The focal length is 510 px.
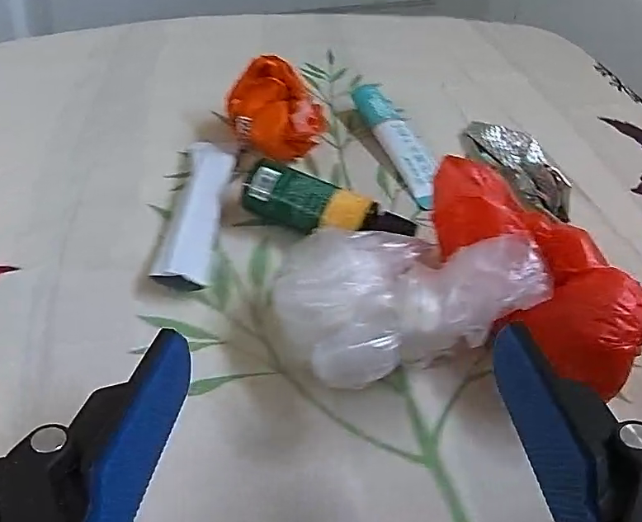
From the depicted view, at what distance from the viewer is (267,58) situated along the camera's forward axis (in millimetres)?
233

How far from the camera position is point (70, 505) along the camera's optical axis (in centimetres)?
6.7

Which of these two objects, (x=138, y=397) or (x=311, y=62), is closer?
(x=138, y=397)

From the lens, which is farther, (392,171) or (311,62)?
(311,62)

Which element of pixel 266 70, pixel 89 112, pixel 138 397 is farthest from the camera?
pixel 89 112

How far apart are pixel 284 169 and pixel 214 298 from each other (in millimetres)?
58

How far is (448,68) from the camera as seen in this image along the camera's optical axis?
32.3cm

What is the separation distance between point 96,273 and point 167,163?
0.072 metres

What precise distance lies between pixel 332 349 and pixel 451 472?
56 millimetres

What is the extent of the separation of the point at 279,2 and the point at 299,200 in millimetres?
536

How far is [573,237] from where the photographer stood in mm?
154

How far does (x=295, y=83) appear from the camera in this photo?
0.759ft

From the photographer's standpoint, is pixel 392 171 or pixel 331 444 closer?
pixel 331 444

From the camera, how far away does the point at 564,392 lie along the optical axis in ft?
0.286

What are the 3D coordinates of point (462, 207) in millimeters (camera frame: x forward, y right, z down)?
(158, 45, -17)

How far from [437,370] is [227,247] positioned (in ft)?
0.306

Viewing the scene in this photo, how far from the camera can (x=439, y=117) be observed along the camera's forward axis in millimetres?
278

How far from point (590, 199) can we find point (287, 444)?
19.4 centimetres

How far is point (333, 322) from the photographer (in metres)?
0.141

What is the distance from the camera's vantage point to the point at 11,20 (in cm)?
46.3

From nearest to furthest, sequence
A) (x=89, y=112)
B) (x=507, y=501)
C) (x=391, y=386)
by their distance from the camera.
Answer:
(x=507, y=501) < (x=391, y=386) < (x=89, y=112)

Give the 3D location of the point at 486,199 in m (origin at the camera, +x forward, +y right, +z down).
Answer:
(0.157, 0.053, -0.019)

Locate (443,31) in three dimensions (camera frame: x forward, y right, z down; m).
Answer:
(0.372, 0.099, -0.184)
